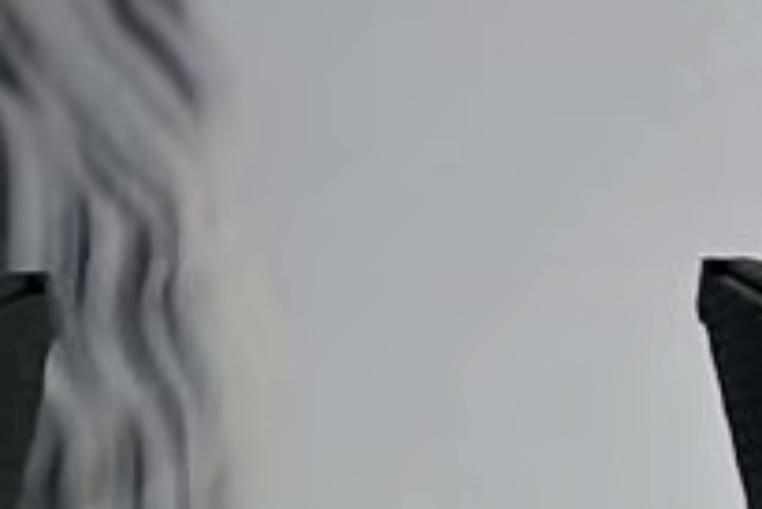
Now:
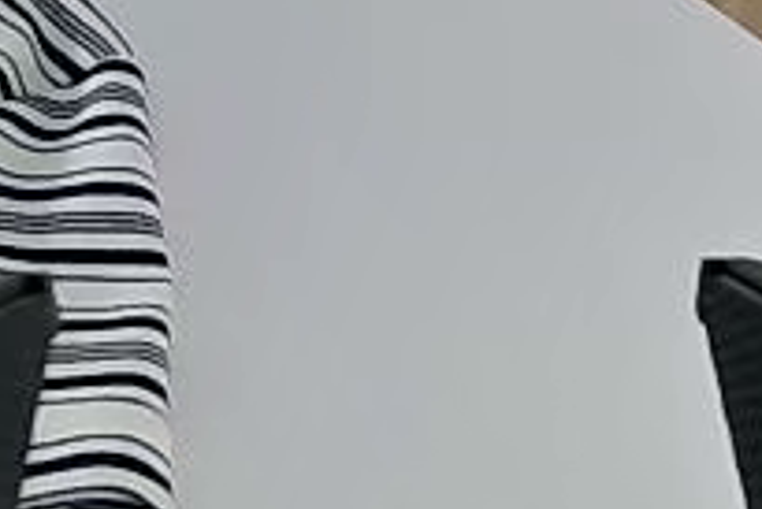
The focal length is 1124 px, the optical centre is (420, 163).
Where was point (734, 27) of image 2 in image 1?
out of view
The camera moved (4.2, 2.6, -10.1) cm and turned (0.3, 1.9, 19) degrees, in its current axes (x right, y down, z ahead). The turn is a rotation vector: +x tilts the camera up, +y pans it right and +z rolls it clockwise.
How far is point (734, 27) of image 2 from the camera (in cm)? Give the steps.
Same point in image 1: out of view, so can't triangulate
Depth by eye ≈ 47.5 cm
